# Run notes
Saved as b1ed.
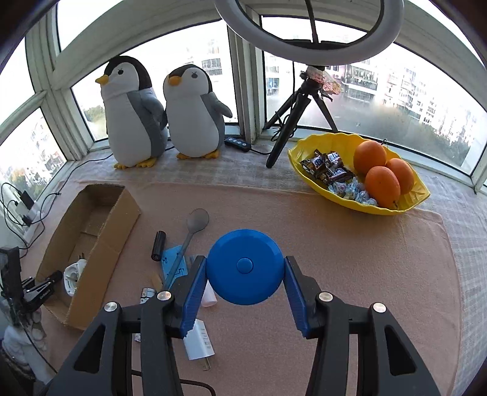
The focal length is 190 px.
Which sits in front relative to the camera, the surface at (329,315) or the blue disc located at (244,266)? surface at (329,315)
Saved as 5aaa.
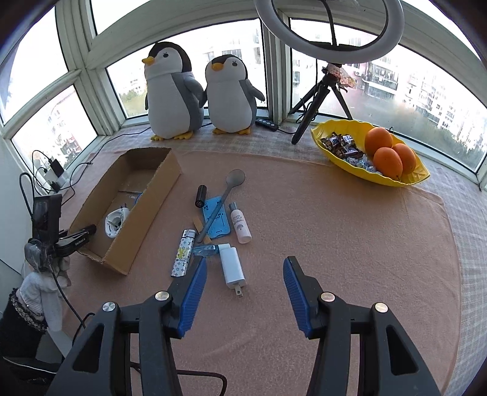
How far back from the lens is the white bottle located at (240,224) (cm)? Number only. 28
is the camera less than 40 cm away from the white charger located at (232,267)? yes
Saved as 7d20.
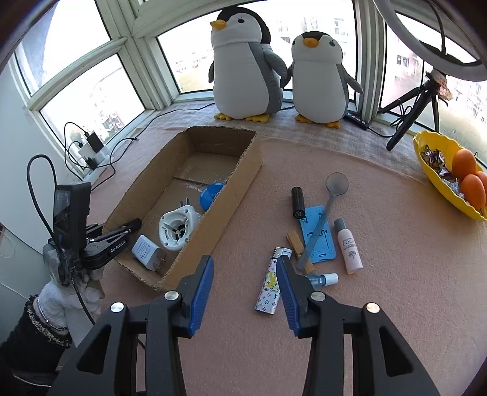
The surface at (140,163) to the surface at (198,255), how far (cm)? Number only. 35
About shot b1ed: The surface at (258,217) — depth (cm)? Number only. 30
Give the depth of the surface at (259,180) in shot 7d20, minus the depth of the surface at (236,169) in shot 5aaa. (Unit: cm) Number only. -6
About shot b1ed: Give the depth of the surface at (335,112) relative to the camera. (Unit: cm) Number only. 37
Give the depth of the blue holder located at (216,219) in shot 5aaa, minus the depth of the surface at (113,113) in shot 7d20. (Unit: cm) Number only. -20
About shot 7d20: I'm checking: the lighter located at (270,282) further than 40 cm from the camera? no
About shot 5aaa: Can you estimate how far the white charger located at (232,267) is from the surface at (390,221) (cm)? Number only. 29
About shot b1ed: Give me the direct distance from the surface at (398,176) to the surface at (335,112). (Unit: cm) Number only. 22
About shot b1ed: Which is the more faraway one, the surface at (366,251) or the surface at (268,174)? surface at (268,174)
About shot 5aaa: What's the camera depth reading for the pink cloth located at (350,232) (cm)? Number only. 27
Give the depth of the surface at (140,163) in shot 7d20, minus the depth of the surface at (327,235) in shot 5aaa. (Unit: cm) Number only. 15
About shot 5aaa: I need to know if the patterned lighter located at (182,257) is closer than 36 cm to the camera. yes
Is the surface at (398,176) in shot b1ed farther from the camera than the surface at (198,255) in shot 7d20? yes
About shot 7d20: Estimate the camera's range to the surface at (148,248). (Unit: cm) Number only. 24
